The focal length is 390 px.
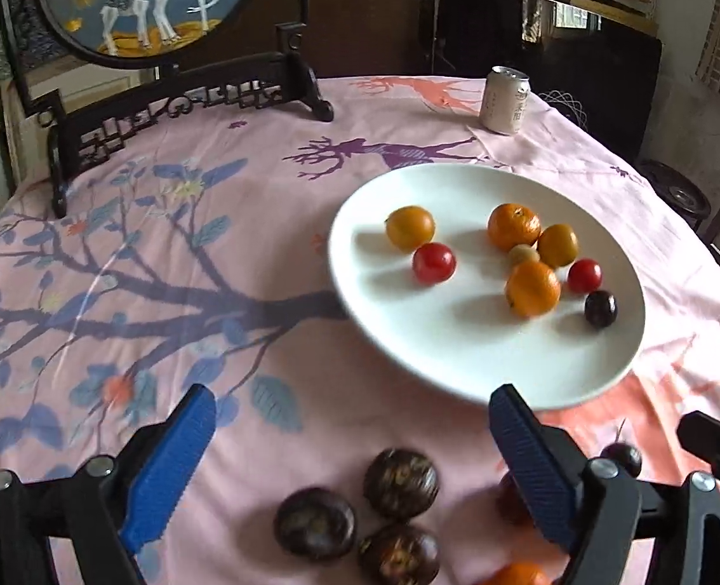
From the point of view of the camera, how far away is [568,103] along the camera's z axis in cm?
111.9

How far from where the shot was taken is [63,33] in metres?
0.270

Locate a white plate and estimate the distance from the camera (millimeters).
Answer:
(446,336), 259 millimeters

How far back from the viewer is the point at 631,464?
0.573 ft

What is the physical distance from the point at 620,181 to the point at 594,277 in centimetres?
25.4

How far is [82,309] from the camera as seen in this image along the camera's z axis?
267 mm

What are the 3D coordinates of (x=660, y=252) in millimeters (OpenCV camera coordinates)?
(329, -41, 333)

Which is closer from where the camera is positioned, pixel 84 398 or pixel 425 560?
pixel 425 560

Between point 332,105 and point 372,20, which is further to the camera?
point 372,20

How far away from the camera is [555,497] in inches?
2.75

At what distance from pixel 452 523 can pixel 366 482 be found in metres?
0.054

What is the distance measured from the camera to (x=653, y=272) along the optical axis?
0.311 meters

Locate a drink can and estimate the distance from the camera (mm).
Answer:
(506, 101), 461 mm

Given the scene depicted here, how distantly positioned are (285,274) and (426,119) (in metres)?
0.351

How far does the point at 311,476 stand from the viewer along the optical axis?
0.652ft

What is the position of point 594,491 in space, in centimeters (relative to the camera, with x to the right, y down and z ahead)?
(5.0, 4.3, 6.4)

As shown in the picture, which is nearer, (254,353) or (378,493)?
(378,493)

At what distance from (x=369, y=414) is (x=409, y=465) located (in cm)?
4.7

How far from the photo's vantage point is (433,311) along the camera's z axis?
0.273m
